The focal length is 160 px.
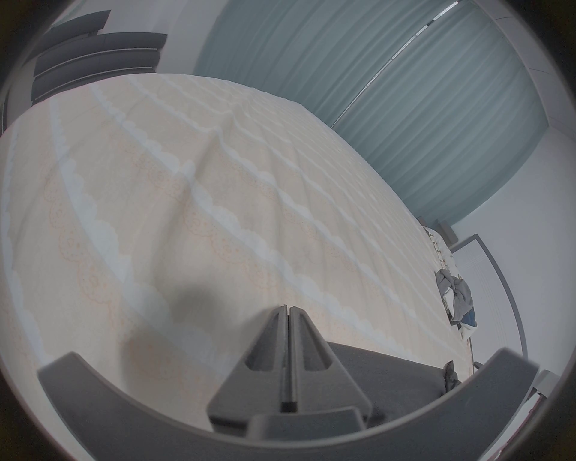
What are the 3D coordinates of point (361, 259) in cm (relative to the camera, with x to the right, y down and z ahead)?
(10.0, 3.8, 19.5)

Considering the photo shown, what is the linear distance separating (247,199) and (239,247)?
0.163 feet

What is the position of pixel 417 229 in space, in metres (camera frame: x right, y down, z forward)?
(0.767, -0.008, 0.753)

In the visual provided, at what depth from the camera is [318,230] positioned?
17.5 cm

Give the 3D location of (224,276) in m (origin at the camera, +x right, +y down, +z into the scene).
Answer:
(-0.040, 0.029, 0.093)

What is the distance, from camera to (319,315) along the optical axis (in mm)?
114

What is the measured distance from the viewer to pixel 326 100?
106.2 centimetres

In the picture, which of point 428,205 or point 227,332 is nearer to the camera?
point 227,332

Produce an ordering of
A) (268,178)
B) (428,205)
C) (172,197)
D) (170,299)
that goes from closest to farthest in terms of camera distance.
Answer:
(170,299) → (172,197) → (268,178) → (428,205)

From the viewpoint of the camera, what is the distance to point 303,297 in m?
0.12

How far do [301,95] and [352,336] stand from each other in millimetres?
1615

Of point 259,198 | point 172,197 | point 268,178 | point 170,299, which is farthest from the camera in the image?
point 268,178

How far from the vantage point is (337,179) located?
31.6cm

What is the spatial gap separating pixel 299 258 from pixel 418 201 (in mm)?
1803

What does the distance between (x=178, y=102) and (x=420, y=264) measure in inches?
27.40

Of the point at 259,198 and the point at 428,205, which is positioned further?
the point at 428,205

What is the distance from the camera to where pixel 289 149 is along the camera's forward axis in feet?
0.86

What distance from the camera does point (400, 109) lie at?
2.936 ft

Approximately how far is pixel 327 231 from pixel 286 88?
1575 millimetres

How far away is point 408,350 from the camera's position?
15.1 centimetres

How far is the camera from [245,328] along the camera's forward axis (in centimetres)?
8.2

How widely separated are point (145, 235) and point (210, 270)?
45 mm

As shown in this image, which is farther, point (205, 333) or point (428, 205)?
point (428, 205)
